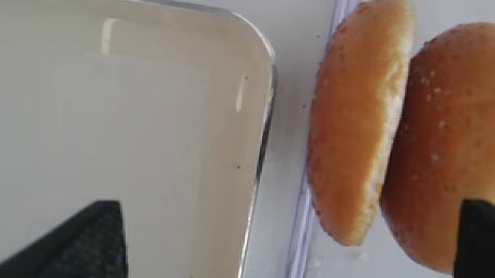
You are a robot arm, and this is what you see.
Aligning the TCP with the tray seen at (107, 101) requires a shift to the left.
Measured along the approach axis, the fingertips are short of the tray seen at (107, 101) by 0.135 m.
